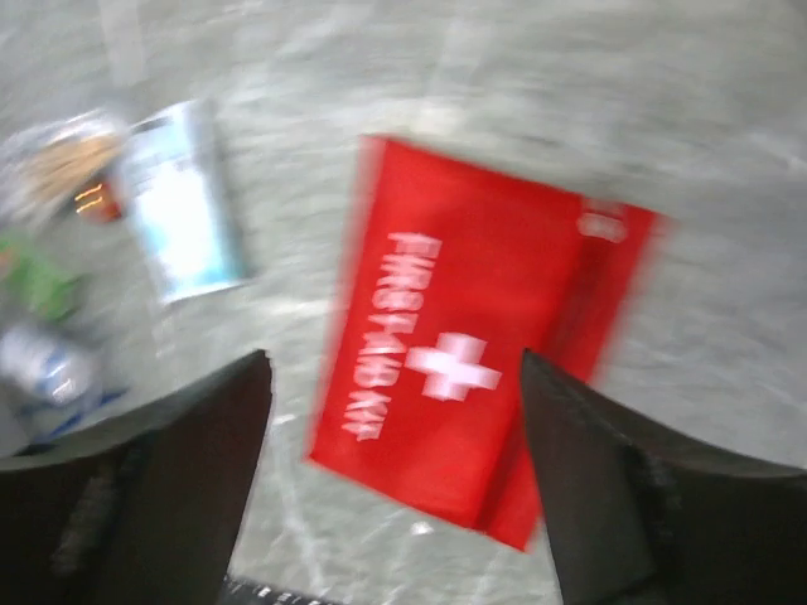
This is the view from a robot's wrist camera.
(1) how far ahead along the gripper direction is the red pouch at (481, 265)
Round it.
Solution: 8 cm.
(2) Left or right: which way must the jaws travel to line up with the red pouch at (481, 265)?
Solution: Right.
